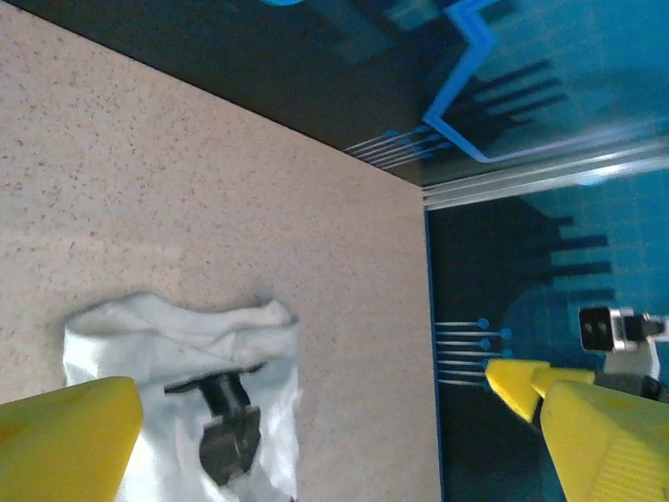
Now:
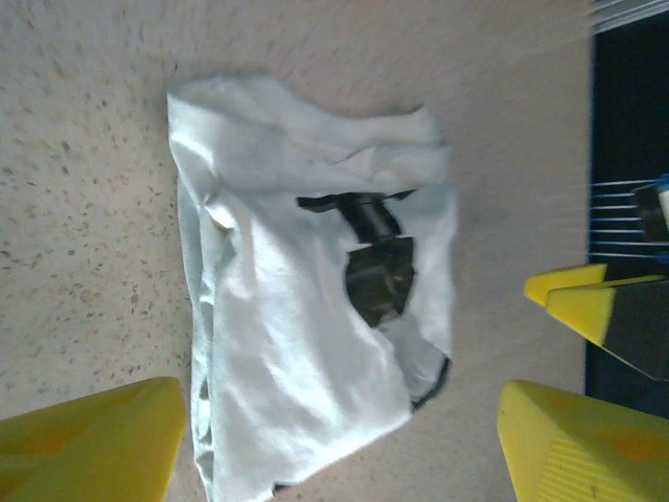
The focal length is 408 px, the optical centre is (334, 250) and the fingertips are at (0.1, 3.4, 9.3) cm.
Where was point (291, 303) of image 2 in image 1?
[151, 480]
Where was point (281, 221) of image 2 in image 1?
[149, 411]
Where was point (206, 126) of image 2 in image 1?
[93, 348]
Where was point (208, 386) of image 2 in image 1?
out of view
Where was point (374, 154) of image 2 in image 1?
[235, 337]
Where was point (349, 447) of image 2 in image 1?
out of view
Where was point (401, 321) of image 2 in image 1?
[248, 476]
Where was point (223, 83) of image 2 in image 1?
[111, 307]
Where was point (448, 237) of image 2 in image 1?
[293, 399]
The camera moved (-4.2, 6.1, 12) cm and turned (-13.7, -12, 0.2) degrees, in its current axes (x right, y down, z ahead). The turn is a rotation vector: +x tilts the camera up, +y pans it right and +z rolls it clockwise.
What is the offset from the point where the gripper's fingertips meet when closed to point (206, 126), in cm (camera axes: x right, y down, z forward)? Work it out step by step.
Match in image 1: (93, 348)
Lens distortion: small
Without the rotation = (93, 348) rotated by (13.7, 12, -0.2) degrees = (202, 245)
Disparity in y = 245 − 126 = 119 px
Pixels from centre = 245 − 250 = -5 px
Depth = (focal length × move down − pixels from centre × move ahead) / disparity = (408 × 6.1 − (-5) × 12) / 119 = (2488.8 − (-60)) / 119 = 2548.8 / 119 = 21.4 cm
Right of the camera = (x − centre x) × depth / focal length = (206 − 334) × 21.4 / 408 = -6.7 cm
Down from the camera = (y − centre y) × depth / focal length = (126 − 250) × 21.4 / 408 = -6.5 cm
Offset = (right, down, depth) − fingertips = (-6.7, -6.5, 21.4) − (0.1, 3.4, 9.3) = (-6.8, -9.9, 12.1) cm
Would the fingertips close on that exact spot? no
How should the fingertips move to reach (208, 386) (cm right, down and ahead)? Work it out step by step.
Match in image 1: out of view, so can't triangulate
Depth ≈ 22.2 cm
Right of the camera = (x − centre x) × depth / focal length = (208 − 334) × 22.2 / 408 = -6.9 cm
Down from the camera = (y − centre y) × depth / focal length = (386 − 250) × 22.2 / 408 = 7.4 cm
Offset = (right, down, depth) − fingertips = (-6.9, 7.4, 22.2) − (0.1, 3.4, 9.3) = (-7.0, 4.0, 12.9) cm
Would the fingertips close on that exact spot? no
